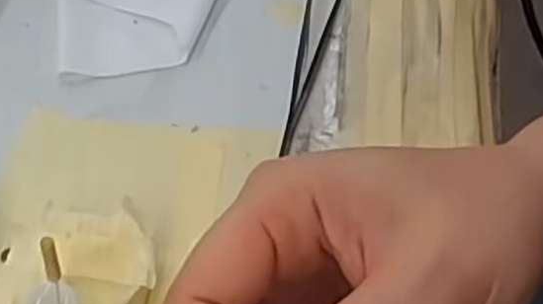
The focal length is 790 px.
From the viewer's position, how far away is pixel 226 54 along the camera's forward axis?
1.118ft

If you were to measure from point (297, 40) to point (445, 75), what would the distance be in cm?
6.6

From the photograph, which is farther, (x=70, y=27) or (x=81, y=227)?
(x=70, y=27)

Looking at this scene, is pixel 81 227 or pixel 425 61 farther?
pixel 425 61

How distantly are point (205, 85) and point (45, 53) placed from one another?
7.3cm

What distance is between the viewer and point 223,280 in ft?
0.64

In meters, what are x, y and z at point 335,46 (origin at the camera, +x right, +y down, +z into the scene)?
(0.028, -0.046, 0.345)

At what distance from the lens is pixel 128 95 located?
334 millimetres

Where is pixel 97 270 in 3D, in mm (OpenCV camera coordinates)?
(-55, 38, 254)

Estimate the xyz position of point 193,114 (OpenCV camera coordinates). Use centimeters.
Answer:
(-3.2, -1.6, 32.7)

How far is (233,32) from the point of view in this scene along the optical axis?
0.35 metres

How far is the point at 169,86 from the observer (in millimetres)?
335

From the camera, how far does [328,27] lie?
35.0 centimetres

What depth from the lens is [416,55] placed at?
0.34m

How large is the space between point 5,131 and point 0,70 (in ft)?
0.11

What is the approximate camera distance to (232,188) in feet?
1.01

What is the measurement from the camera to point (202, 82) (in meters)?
0.33

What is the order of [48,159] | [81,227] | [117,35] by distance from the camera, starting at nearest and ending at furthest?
[81,227]
[48,159]
[117,35]

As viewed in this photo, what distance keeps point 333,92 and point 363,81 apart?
0.044 ft

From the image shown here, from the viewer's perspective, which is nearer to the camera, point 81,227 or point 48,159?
point 81,227

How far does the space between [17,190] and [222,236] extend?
139 millimetres

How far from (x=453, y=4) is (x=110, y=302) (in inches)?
7.96

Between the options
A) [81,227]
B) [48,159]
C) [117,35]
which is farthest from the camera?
[117,35]
